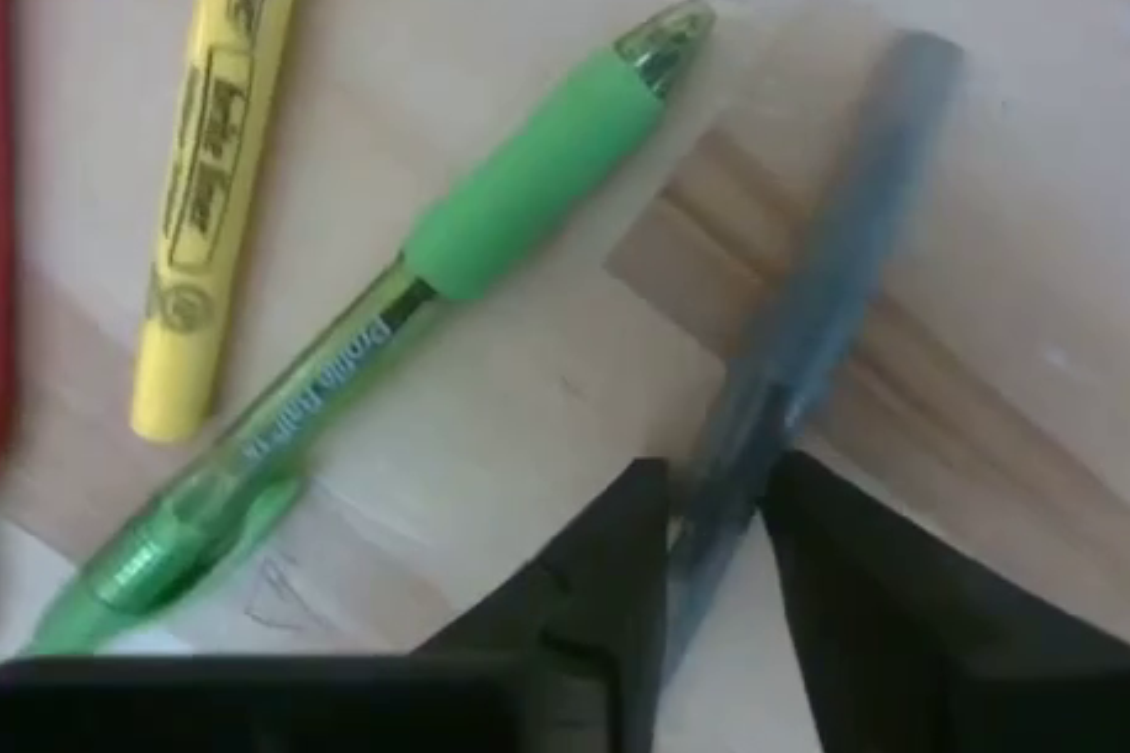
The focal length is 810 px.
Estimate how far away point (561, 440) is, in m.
0.110
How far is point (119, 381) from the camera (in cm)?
11.2
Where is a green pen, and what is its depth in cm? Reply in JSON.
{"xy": [220, 504], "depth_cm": 11.2}
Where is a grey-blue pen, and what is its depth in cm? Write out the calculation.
Position in the image: (803, 332)
Edges: (748, 333), (830, 373)
Size in the image = √((830 − 748)² + (373 − 333)²) = 91 px
True size ≈ 1.2 cm
Depth = focal length × true size / size in the image = 810 × 1.2 / 91 = 10.7 cm
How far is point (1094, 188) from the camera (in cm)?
9.4
